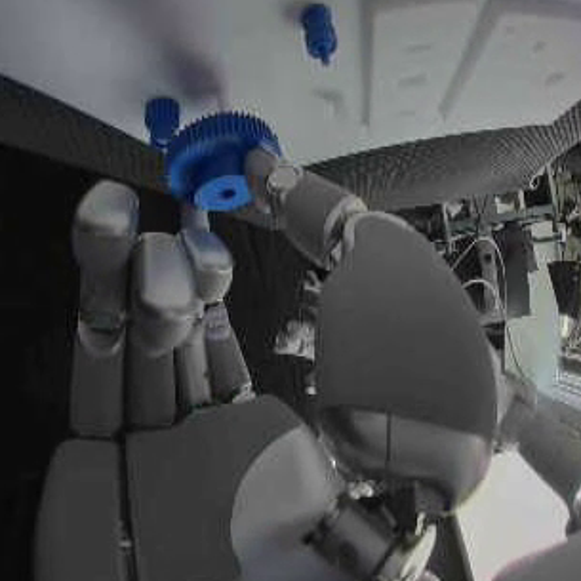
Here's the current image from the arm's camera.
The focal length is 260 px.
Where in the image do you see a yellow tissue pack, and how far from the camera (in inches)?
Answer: I don't see any yellow tissue pack in this image.
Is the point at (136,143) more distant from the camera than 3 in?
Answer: Yes
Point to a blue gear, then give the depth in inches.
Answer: (223,160), 4 in
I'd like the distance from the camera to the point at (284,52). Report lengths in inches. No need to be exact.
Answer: Around 4 in
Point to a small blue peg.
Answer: (317,31)
